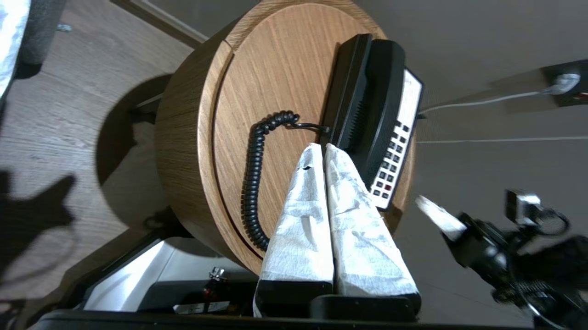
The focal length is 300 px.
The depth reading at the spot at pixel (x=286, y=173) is thirty-seven centimetres.
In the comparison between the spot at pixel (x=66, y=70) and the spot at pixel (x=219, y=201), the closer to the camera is the spot at pixel (x=219, y=201).
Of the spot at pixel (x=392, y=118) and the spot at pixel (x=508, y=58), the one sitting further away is the spot at pixel (x=508, y=58).
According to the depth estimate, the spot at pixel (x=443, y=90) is seventy-eight centimetres from the camera.
